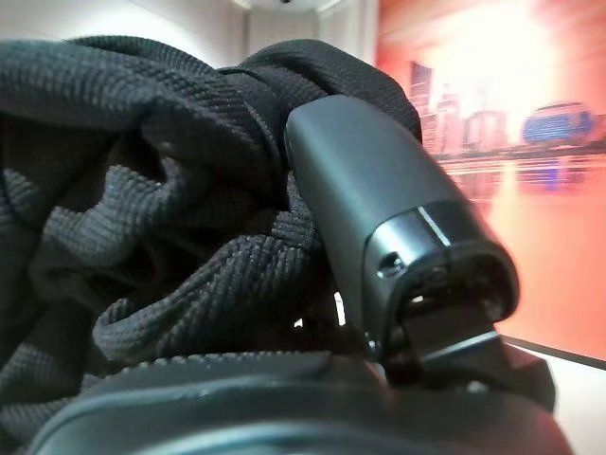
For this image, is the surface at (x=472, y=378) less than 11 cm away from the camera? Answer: yes
